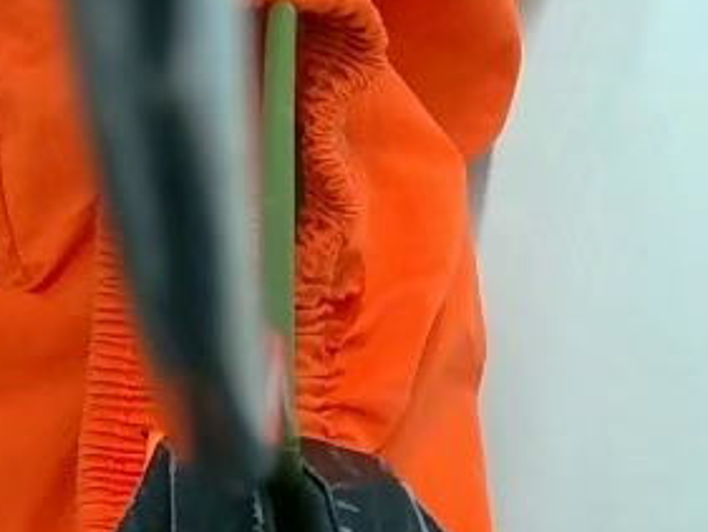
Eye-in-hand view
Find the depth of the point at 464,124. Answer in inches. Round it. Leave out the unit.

10

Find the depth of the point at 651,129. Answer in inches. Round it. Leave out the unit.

13

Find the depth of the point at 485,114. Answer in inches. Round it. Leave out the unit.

10

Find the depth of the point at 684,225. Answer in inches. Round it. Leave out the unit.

12

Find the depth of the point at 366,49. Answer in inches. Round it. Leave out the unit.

5

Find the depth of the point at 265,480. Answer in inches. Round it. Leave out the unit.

3

